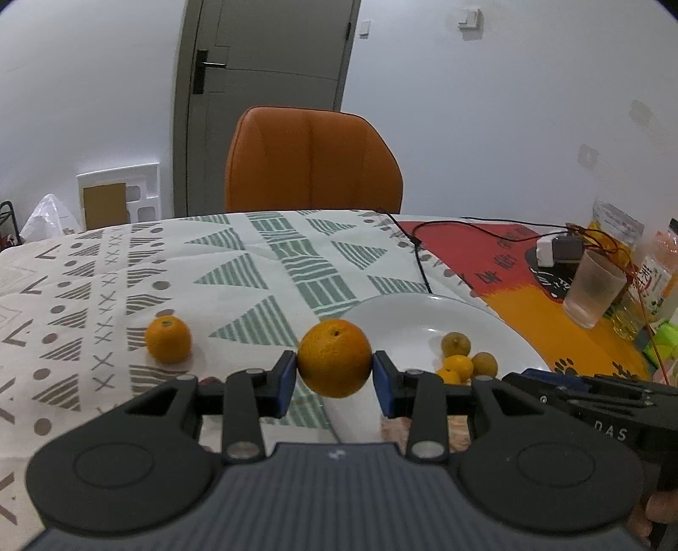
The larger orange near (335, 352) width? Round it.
3 centimeters.
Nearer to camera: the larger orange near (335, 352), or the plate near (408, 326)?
The larger orange.
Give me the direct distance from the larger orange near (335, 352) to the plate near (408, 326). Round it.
16 centimeters.
